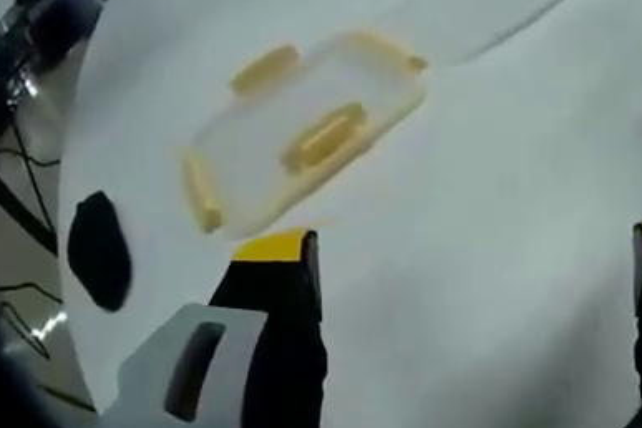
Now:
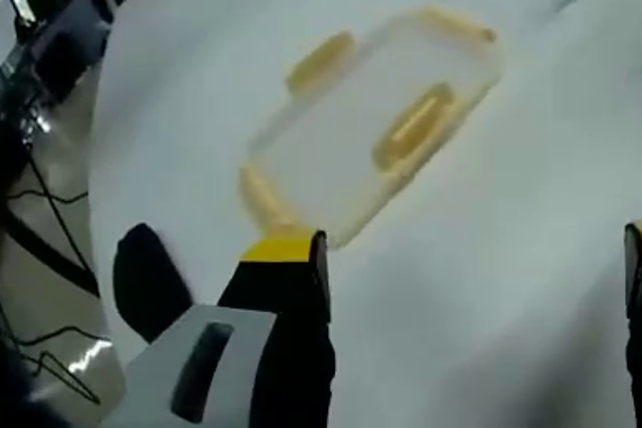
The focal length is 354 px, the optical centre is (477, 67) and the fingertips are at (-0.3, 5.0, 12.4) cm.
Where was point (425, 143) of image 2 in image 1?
[336, 154]
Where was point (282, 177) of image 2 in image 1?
[217, 168]
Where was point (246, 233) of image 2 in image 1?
[181, 212]
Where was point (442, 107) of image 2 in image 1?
[352, 124]
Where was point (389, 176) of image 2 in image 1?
[299, 180]
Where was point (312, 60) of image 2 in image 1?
[257, 67]
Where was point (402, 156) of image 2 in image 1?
[311, 164]
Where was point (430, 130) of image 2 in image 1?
[341, 144]
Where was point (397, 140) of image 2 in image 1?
[305, 149]
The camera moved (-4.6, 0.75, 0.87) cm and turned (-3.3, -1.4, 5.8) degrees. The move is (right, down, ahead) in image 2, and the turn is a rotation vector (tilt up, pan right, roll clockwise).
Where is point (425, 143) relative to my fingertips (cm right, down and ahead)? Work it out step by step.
Match in image 1: (336, 154)
Lens distortion: too large to triangulate
Depth by eye ≈ 18.9 cm
Right of the camera = (x − centre x) × depth ÷ focal length = (425 − 477) × 18.9 ÷ 354 = -2.8 cm
Down from the camera = (y − centre y) × depth ÷ focal length = (143 − 67) × 18.9 ÷ 354 = 4.1 cm
From the fingertips = (right, down, depth) − fingertips = (-2.8, 4.1, 18.9) − (-0.3, 5.0, 12.4) = (-2.5, -0.9, 6.5) cm
Would the fingertips close on that exact spot? no
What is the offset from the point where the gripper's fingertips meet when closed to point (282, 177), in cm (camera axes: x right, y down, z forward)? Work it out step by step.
Match in image 1: (217, 168)
Lens distortion: too large to triangulate
Depth by eye ≈ 19.3 cm
Right of the camera ≈ -12.4 cm
Down from the camera ≈ 7.0 cm
From the fingertips = (right, down, depth) − fingertips = (-12.4, 7.0, 19.3) − (-0.3, 5.0, 12.4) = (-12.1, 2.0, 6.9) cm
Would the fingertips close on that exact spot? no
